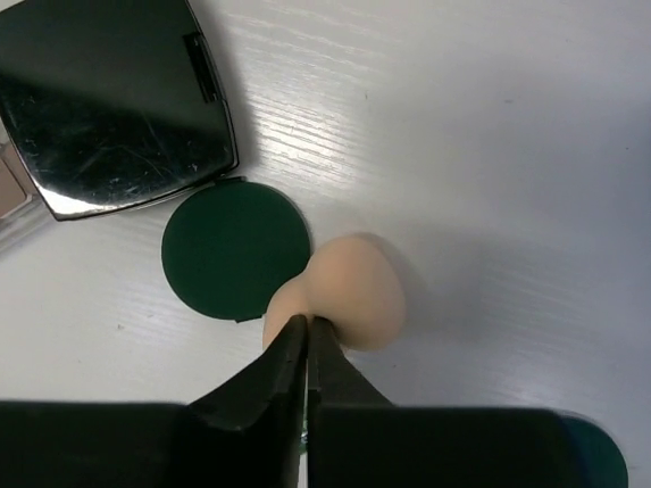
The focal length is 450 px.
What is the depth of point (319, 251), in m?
0.155
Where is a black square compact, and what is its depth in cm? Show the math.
Location: (108, 93)
Edge pixels: (7, 129), (212, 59)
Apparent size = √((212 − 7)² + (129 − 59)²) = 217 px
Real size ≈ 6.7 cm
Depth = focal length × real size / apparent size = 450 × 6.7 / 217 = 13.9 cm
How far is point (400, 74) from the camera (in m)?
0.145
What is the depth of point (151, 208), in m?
0.167
